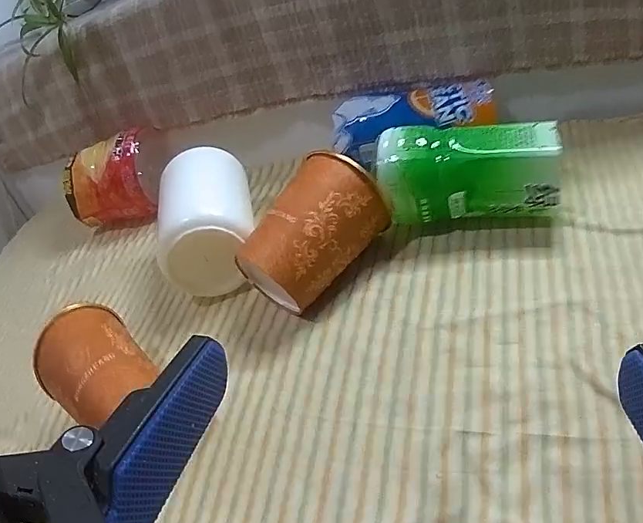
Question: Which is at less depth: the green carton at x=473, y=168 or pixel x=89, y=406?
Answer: pixel x=89, y=406

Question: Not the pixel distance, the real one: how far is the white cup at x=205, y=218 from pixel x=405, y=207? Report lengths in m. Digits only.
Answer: 0.128

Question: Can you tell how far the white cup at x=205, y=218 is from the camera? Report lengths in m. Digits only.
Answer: 0.296

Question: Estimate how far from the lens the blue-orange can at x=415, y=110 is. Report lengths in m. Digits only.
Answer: 0.333

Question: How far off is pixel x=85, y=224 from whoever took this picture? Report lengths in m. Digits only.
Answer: 0.444

